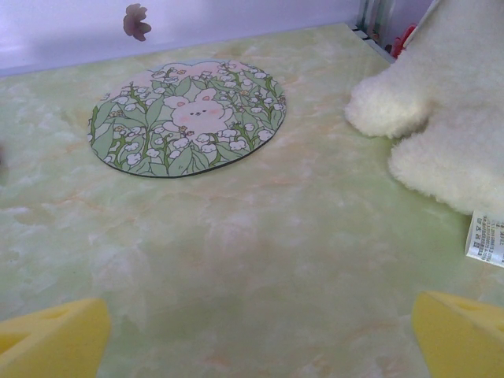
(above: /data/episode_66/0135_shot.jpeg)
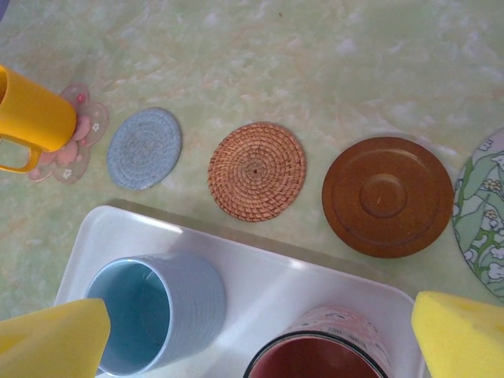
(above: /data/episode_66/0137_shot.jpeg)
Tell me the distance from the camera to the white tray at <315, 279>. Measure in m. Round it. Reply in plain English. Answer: Roughly 0.28 meters from the viewpoint.
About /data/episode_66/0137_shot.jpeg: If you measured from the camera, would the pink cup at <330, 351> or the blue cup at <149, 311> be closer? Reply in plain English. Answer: The pink cup is nearer.
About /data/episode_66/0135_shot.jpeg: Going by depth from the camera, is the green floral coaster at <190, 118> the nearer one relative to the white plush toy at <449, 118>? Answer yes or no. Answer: No
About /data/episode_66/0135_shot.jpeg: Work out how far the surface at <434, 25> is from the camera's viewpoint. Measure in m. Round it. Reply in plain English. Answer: Looks like 0.17 meters.
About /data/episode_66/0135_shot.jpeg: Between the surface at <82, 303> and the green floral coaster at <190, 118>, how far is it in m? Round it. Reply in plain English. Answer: approx 0.21 meters
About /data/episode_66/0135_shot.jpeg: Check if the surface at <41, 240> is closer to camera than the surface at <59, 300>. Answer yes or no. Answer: No
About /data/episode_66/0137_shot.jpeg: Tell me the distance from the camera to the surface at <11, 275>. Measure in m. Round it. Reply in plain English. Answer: 0.41 meters, roughly.
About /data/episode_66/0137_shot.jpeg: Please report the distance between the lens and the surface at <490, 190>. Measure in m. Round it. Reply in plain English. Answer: Roughly 0.25 meters from the viewpoint.
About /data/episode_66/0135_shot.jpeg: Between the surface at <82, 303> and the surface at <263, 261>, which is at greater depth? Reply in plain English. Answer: Probably the surface at <263, 261>.
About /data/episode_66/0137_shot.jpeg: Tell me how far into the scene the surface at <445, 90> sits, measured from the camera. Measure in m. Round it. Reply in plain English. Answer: Maybe 0.28 meters.
